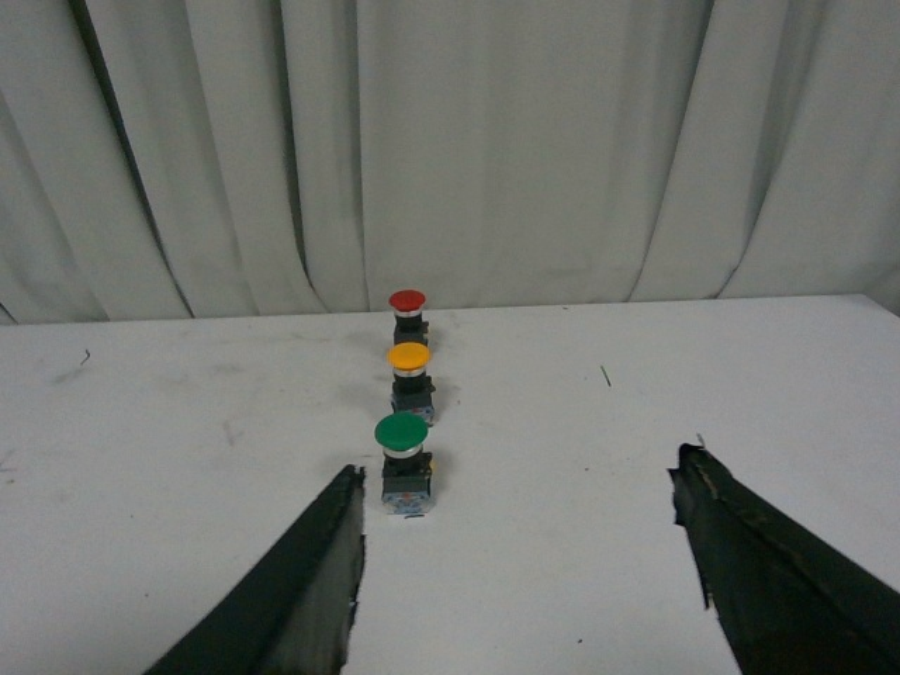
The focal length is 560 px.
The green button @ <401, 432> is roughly 4 centimeters across.
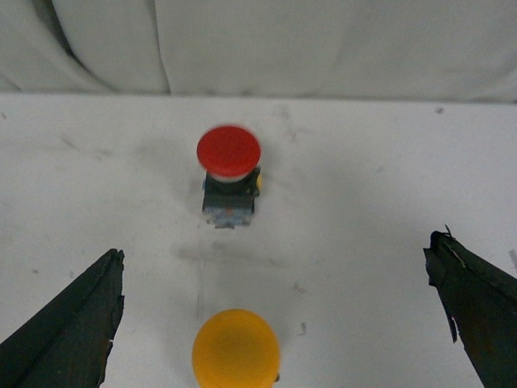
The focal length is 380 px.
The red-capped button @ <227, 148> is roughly 4 centimeters across.
